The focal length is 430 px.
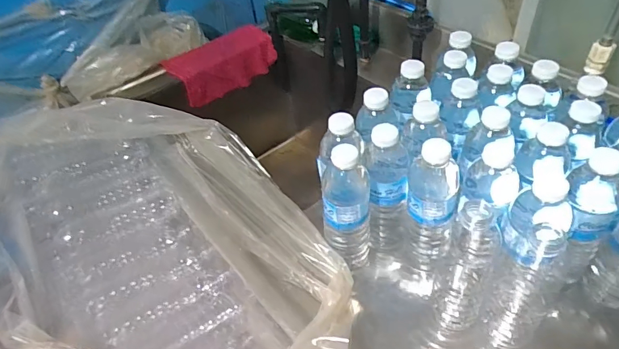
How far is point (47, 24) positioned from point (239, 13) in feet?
1.592

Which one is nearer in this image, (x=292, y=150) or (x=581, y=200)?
(x=581, y=200)

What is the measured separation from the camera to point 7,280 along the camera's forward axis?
0.528 meters

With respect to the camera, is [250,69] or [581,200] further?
[250,69]

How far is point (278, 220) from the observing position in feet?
2.035

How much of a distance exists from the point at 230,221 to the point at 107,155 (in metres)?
0.241

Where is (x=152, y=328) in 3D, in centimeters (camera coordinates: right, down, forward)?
(-23.5, 22.9, 64.4)

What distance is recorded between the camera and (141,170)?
2.565 feet

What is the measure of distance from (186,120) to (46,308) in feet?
1.070

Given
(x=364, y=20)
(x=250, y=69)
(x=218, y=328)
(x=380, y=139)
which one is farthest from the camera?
(x=250, y=69)

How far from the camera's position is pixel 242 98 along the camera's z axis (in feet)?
3.603

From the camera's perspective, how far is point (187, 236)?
2.497ft

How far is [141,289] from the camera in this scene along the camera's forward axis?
682mm

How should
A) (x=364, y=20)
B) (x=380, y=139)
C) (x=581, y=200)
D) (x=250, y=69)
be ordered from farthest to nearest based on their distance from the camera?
(x=250, y=69), (x=364, y=20), (x=581, y=200), (x=380, y=139)

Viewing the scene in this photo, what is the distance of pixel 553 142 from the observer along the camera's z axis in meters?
0.479

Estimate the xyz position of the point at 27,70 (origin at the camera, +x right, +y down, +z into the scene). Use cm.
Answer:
(-69.2, -25.6, 105.8)

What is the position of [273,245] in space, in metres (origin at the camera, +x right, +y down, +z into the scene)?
(-0.052, 0.102, 0.618)

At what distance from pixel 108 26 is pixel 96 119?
1.892 ft

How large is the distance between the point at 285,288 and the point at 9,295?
337 mm

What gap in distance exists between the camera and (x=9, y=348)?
486mm

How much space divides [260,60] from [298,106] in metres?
0.189

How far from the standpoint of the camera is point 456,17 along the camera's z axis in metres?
0.885

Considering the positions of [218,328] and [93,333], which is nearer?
[93,333]
